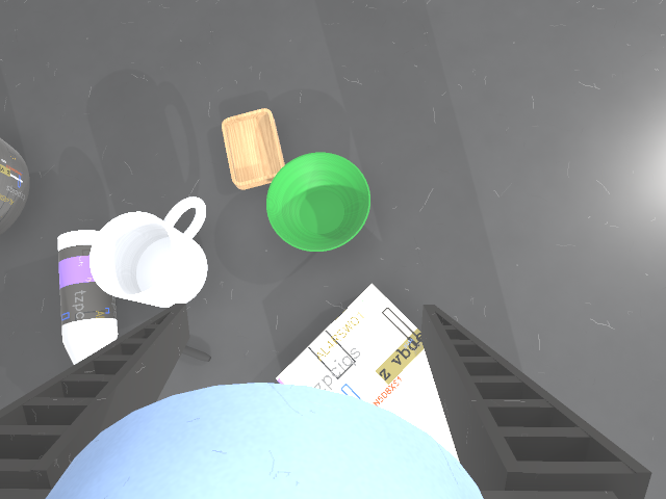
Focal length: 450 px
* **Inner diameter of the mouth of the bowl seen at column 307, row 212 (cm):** 9.7
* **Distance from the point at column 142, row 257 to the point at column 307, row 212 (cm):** 17.7
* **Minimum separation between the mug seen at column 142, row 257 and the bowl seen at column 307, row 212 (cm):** 6.0
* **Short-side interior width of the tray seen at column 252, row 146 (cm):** 4.9
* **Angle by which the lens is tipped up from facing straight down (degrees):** 14
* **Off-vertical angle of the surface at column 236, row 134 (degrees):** 90
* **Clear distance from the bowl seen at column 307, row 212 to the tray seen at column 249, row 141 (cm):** 2.0
